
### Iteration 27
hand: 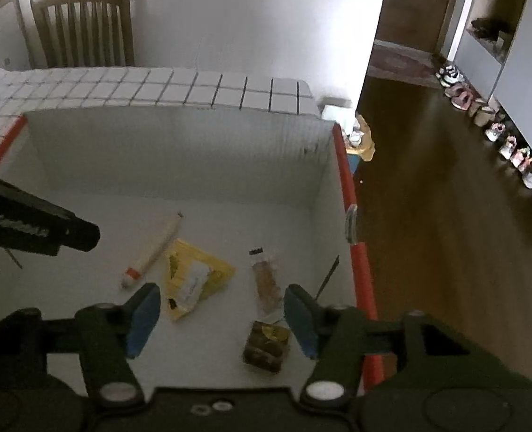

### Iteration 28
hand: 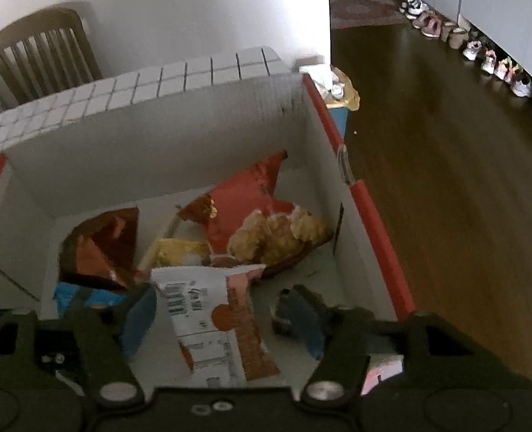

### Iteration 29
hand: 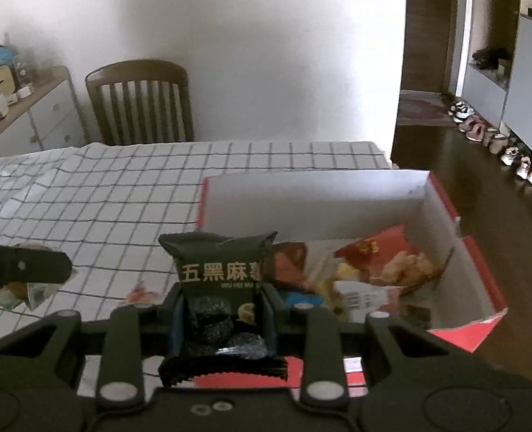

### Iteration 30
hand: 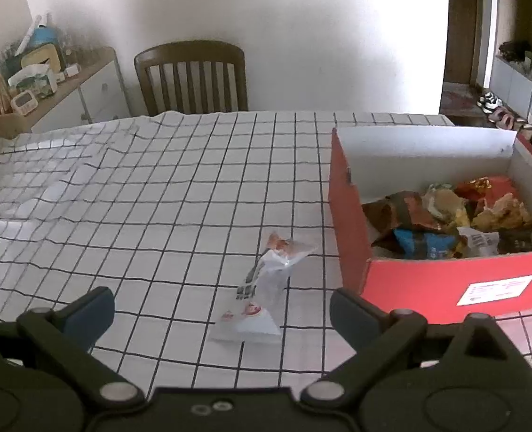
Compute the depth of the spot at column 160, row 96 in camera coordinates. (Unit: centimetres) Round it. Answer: 132 cm.
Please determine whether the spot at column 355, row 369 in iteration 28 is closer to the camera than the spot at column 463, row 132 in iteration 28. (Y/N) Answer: Y.
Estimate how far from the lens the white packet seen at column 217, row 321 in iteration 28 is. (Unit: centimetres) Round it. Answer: 22 cm.
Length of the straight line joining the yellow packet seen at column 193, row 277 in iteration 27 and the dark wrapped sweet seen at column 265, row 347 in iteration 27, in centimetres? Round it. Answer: 7 cm.
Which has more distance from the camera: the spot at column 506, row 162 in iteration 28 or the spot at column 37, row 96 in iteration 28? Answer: The spot at column 506, row 162 in iteration 28.
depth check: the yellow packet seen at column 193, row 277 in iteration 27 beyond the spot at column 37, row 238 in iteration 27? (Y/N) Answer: Y.
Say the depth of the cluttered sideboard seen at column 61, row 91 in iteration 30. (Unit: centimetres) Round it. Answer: 93 cm.
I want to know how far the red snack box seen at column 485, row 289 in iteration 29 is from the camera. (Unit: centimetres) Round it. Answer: 28 cm.
